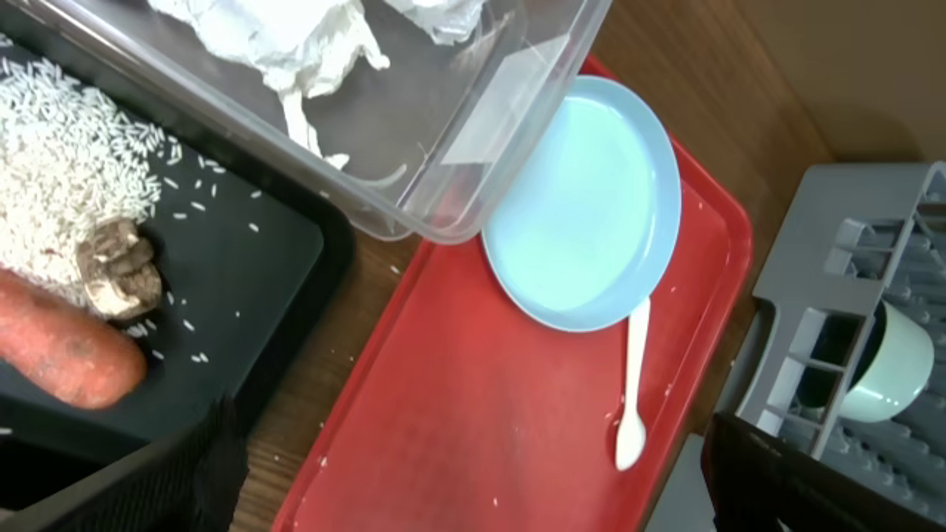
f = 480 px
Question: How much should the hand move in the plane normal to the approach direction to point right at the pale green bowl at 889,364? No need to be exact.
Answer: 331 millimetres right / 164 millimetres down.

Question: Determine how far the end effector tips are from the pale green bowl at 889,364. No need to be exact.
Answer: 439 millimetres.

